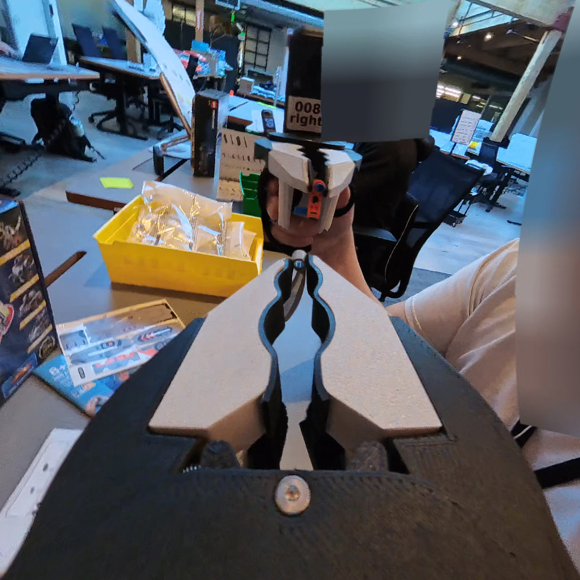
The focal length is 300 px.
[INFO] depth to the grey table seen at <73, 235>: 69.1 cm
[INFO] the point at <374, 497> camera depth: 5.0 cm
[INFO] the point at <17, 449> range from camera: 34.2 cm
[INFO] direct distance the point at <252, 251>–the point at <414, 411>: 68.9 cm
